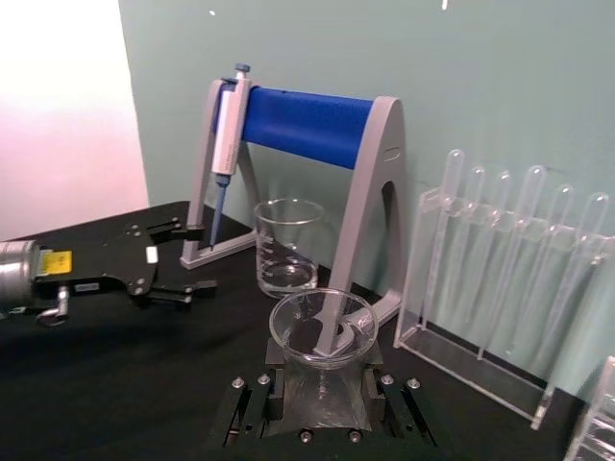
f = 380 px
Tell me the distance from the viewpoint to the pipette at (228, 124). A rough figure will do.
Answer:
47cm
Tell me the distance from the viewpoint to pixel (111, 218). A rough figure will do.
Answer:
73cm
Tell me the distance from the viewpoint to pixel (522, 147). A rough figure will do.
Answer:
36cm
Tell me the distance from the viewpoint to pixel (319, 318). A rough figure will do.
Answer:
17cm
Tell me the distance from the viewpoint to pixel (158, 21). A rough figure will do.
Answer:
75cm
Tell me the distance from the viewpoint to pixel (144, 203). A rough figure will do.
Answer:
105cm
